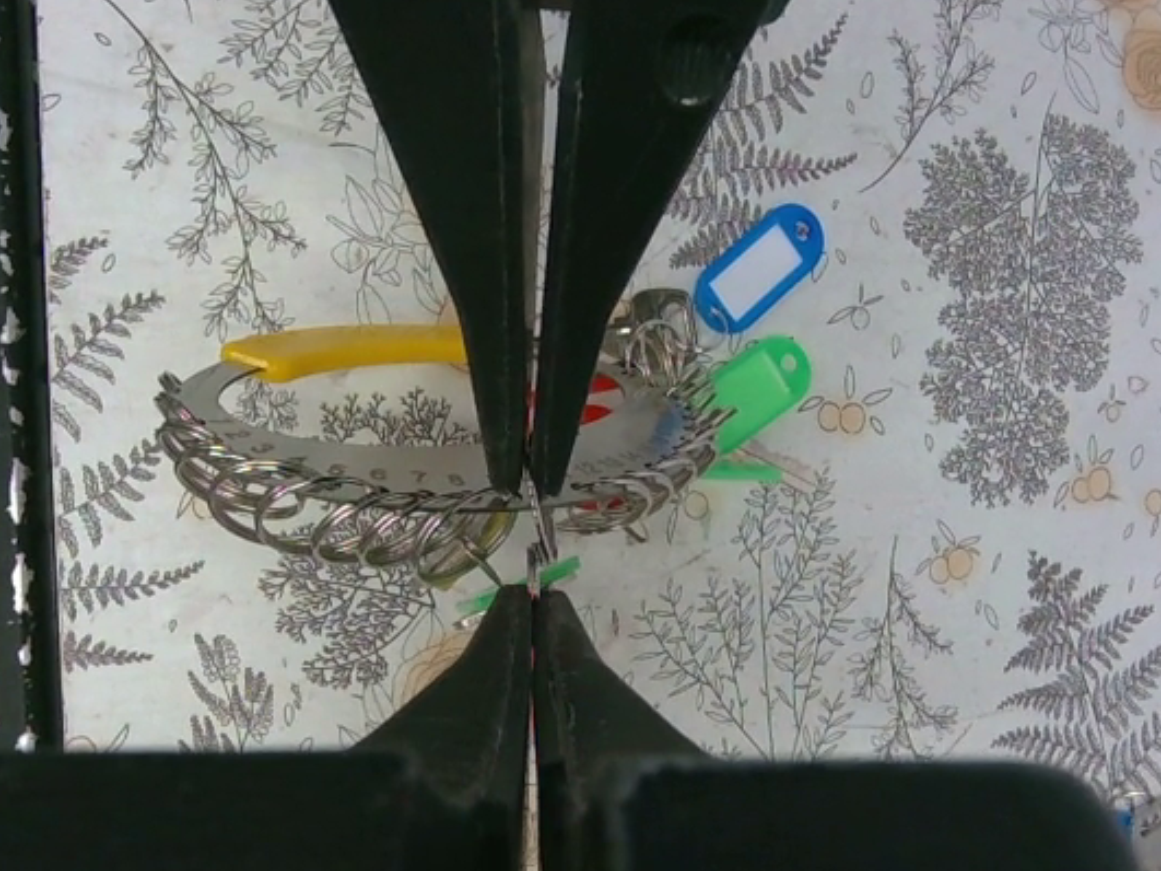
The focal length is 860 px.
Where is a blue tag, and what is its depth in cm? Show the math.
Position in the image: (757, 272)
Opposite edges: (703, 320), (816, 217)
Span in the image = √((816 - 703)² + (320 - 217)²) = 153 px
Actual span ≈ 4.6 cm
Distance from the camera = focal length × actual span / span in the image = 860 × 4.6 / 153 = 25.9 cm
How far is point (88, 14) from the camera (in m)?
0.22
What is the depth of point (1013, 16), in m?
0.28
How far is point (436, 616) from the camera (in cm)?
24.3
